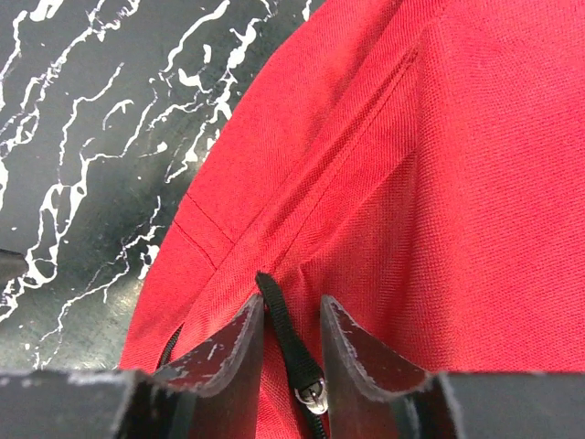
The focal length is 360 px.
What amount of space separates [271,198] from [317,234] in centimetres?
3.0

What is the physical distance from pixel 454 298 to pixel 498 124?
0.232ft

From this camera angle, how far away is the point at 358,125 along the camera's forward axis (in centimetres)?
16.3

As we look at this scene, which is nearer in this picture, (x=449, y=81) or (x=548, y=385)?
(x=548, y=385)

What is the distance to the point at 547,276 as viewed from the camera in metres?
0.139

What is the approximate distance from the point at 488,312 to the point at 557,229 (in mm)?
42

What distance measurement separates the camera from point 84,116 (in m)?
0.203

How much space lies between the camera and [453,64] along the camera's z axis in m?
0.144

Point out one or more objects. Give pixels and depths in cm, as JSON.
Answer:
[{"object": "black zipper pull strap", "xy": [285, 334], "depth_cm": 15.5}]

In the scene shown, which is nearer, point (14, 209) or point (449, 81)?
point (449, 81)

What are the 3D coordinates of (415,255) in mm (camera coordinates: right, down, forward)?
(50, 13, 149)

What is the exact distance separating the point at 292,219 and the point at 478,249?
0.259 feet

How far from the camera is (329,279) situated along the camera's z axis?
16.6 cm

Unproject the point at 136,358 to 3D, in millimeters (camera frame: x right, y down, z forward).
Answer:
(-94, 80, 209)

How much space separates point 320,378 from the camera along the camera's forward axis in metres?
0.147

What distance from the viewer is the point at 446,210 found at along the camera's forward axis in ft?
0.462

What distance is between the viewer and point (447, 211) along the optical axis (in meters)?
0.141

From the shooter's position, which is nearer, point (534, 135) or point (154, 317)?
point (534, 135)
